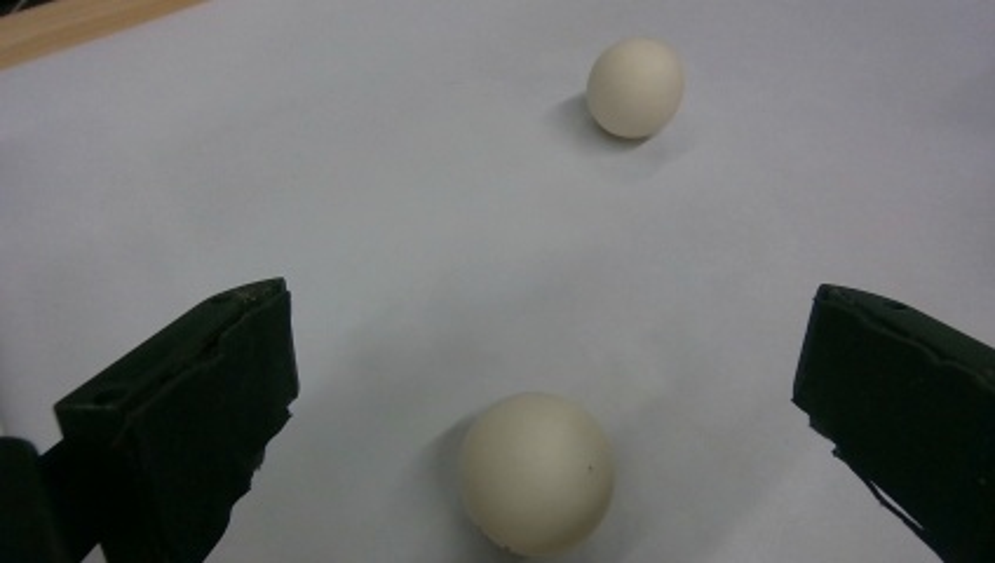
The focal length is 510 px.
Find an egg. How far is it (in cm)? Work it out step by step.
Location: (536, 470)
Endpoints: (461, 473), (613, 473)
Span in the image = 613 − 461 = 152 px
Real span ≈ 3.7 cm
Depth = focal length × real span / span in the image = 510 × 3.7 / 152 = 12.4 cm
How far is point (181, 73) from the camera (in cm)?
25.0
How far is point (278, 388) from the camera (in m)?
0.079
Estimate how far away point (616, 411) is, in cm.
16.2
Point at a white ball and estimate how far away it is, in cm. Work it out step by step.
Location: (637, 73)
Endpoints: (635, 38), (635, 137)
Span in the image = 137 − 38 = 99 px
Real span ≈ 3.9 cm
Depth = focal length × real span / span in the image = 510 × 3.9 / 99 = 20.1 cm
